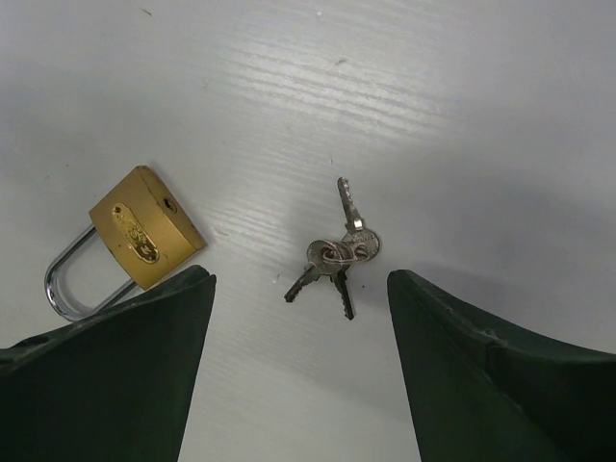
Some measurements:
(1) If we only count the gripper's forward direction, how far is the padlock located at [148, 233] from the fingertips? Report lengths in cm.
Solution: 4.7
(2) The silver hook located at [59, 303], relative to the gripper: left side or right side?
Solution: left
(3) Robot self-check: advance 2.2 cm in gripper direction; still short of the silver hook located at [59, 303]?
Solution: yes
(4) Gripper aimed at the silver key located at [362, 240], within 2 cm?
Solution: no
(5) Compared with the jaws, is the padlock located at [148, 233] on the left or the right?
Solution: left
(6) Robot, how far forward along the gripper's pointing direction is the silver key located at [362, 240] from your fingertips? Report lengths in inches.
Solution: 1.5
